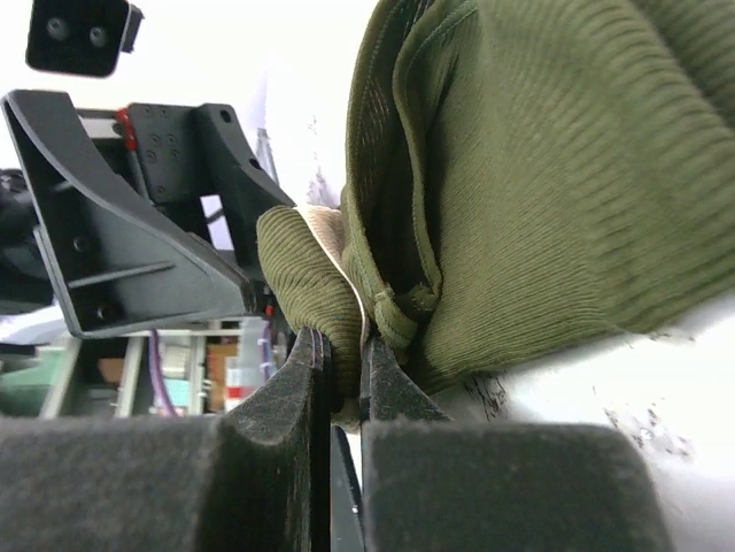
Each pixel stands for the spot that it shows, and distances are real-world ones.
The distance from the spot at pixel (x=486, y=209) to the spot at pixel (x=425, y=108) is 4 cm.
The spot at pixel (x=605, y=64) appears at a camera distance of 6 cm.
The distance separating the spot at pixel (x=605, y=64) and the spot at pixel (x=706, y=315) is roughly 4 cm.
